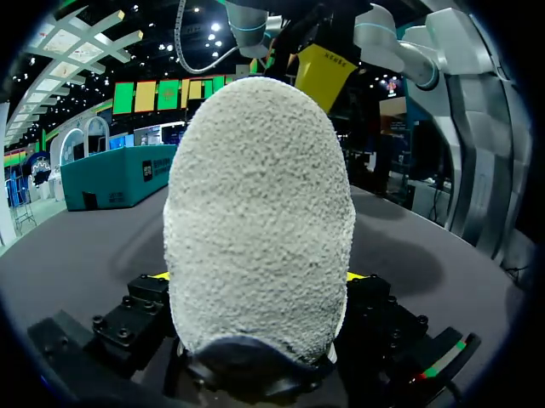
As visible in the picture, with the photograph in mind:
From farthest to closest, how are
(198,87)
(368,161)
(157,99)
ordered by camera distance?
(157,99), (368,161), (198,87)

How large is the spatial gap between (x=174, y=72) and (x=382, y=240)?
5726 millimetres

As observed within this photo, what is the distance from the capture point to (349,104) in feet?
7.602

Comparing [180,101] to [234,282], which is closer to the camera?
[234,282]

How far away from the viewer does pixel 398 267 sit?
147mm

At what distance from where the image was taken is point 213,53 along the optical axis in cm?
378.6

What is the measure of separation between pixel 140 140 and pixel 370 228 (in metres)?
5.584

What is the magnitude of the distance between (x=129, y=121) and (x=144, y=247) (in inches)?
224.28

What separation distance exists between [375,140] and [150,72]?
232.51 inches

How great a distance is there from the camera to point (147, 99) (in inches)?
142.98

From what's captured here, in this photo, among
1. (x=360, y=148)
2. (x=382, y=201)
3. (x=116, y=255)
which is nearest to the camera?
(x=116, y=255)

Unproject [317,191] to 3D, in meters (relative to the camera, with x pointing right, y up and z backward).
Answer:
(0.015, 0.003, -0.049)

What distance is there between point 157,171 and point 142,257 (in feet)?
1.301

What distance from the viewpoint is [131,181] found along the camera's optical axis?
1.090 feet

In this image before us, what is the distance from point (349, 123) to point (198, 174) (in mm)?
2998

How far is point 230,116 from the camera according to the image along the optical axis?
0.149 feet

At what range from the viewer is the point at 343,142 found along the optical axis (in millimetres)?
2534

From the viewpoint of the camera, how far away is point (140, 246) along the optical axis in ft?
0.633

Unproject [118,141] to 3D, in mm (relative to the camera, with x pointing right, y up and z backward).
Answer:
(-4478, 1871, -3909)

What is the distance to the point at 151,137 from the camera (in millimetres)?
4037

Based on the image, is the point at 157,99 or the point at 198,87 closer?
the point at 198,87

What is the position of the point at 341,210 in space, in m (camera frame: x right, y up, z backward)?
(0.024, -0.002, -0.053)

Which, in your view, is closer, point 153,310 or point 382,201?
point 153,310
